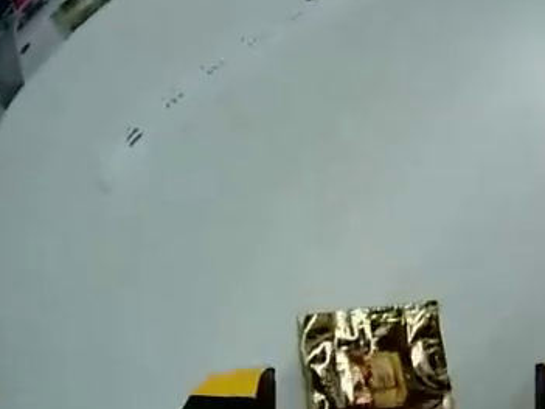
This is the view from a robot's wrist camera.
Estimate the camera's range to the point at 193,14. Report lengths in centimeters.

The depth is 33.4 centimeters.

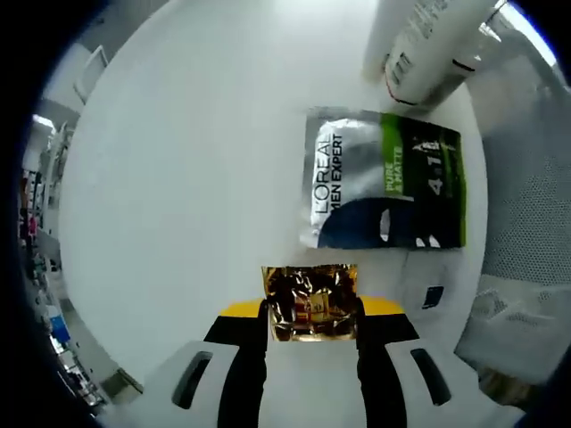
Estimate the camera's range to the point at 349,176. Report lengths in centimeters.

The depth is 14.0 centimeters.

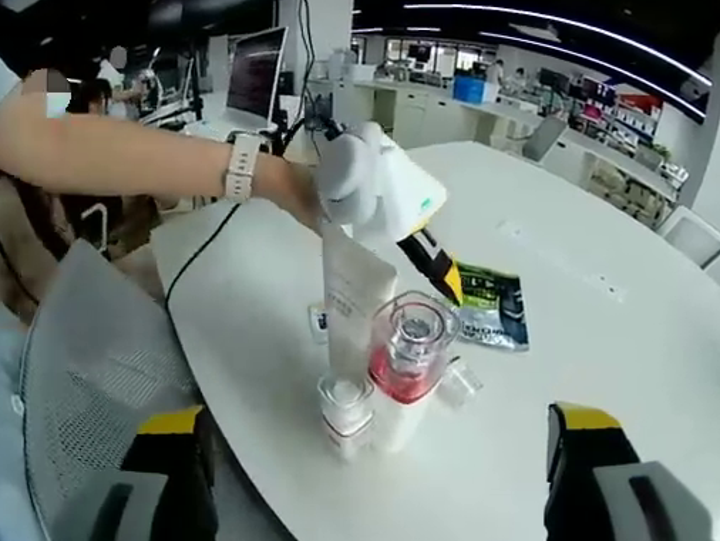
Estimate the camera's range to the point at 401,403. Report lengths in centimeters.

The depth is 15.8 centimeters.

